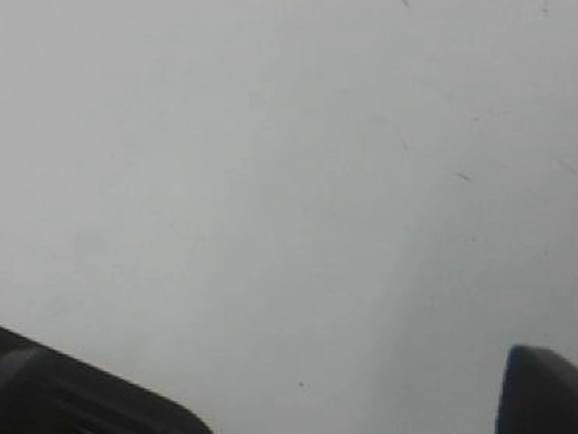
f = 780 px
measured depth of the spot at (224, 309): 34.4 cm
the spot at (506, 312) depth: 33.1 cm
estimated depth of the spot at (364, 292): 33.7 cm
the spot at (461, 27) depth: 34.1 cm
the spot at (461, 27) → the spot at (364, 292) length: 12.2 cm
